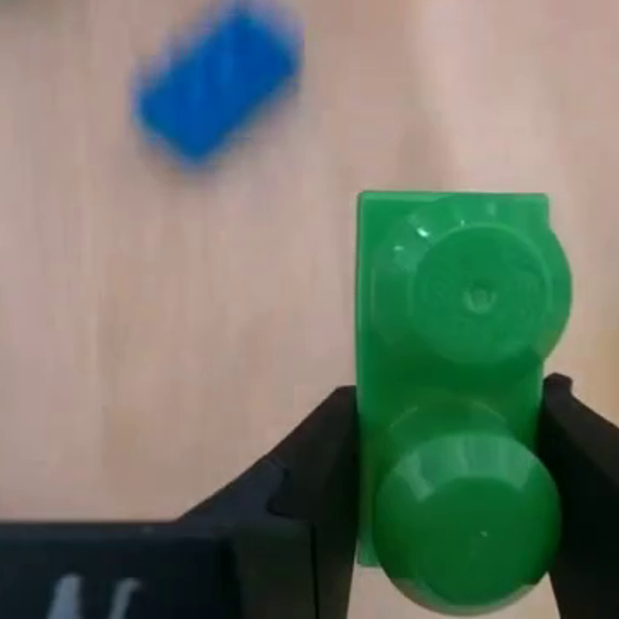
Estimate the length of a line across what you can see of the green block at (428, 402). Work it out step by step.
Actual size ≈ 2.8 cm
Edges: (359, 401), (541, 405)
Apparent size = sqrt((541 - 359)^2 + (405 - 401)^2) = 182 px
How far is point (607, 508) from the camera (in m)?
0.067
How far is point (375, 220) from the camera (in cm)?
8.6
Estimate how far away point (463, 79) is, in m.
0.247
